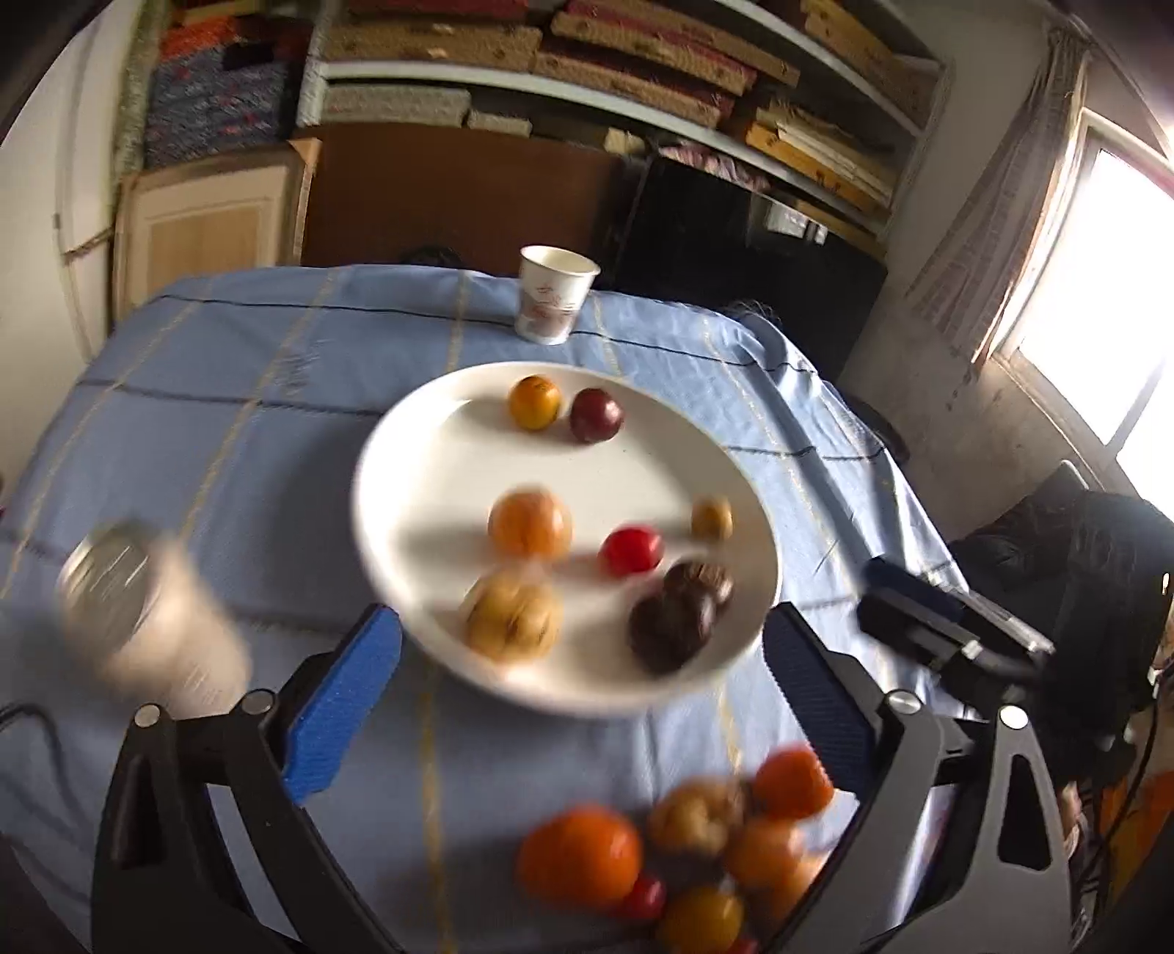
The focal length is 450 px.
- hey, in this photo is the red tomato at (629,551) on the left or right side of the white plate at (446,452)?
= right
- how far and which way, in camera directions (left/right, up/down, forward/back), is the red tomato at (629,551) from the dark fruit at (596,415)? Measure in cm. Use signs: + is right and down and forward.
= [2, 8, -7]
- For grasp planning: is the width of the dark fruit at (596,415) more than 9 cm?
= No
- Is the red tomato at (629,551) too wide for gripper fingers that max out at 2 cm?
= Yes
